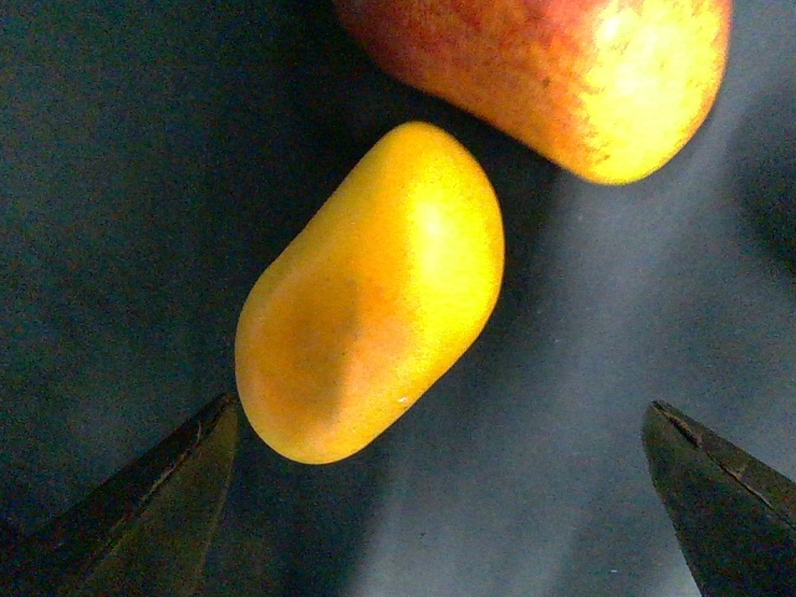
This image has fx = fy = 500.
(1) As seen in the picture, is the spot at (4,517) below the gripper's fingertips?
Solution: yes
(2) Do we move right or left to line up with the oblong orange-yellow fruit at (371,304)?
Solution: left
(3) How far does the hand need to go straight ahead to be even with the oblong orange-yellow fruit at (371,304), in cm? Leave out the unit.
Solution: 3.7
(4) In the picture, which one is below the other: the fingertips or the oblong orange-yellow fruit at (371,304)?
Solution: the fingertips
